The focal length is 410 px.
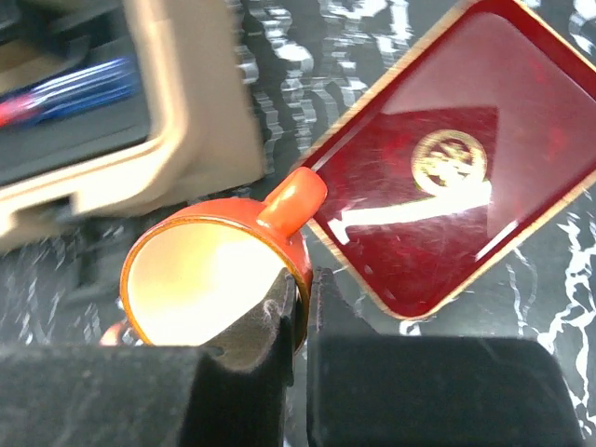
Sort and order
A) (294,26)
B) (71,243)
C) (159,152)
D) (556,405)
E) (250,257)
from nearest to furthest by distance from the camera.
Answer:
(556,405) → (250,257) → (159,152) → (294,26) → (71,243)

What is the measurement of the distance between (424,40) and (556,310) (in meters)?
0.246

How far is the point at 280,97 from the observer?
38.0 centimetres

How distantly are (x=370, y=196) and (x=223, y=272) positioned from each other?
0.710 ft

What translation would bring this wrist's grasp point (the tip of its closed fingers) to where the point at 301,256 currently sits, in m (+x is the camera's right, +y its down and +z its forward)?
(-0.002, -0.008, -0.015)

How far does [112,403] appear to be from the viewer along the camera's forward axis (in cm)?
3.1

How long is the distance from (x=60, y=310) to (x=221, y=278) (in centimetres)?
37.9

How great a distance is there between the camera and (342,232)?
1.161ft

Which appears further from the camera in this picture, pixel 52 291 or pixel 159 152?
pixel 52 291

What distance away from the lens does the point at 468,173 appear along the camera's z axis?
32.3cm

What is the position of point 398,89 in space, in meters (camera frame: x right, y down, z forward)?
(0.087, -0.115, 0.343)

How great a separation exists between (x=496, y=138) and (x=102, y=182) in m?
0.286

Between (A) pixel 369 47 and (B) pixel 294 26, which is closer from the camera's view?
(A) pixel 369 47

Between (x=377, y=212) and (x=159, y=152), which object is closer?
(x=159, y=152)

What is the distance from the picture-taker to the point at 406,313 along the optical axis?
33.6 centimetres

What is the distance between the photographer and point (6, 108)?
29.0 cm

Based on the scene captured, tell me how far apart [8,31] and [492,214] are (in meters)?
0.352

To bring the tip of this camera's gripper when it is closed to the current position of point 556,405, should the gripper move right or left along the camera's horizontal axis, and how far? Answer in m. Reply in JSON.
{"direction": "right", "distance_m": 0.016}

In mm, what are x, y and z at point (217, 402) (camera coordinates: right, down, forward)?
(-9, 19, 44)

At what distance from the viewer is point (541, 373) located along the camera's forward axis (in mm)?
31

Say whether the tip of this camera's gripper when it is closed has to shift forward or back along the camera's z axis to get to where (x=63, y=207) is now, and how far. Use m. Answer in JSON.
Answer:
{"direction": "forward", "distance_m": 0.099}

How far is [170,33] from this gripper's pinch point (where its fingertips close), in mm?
156

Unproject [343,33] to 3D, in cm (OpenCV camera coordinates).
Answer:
(4.1, -17.1, 36.3)

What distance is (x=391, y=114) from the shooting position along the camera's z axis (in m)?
0.345

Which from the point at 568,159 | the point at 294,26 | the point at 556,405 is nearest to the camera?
the point at 556,405

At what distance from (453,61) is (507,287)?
0.628 ft

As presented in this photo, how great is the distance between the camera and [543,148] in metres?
0.306
